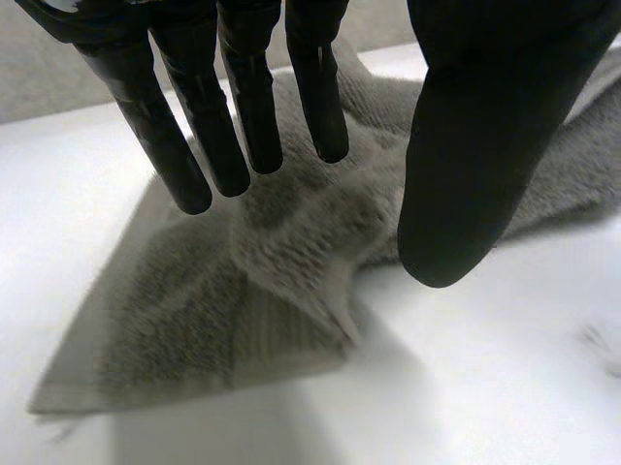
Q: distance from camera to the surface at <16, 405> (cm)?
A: 25.3 cm
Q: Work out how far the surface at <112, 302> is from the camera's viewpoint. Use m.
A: 0.315 m
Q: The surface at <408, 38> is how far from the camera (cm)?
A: 79.5 cm
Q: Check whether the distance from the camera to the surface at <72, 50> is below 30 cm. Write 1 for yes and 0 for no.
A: 0
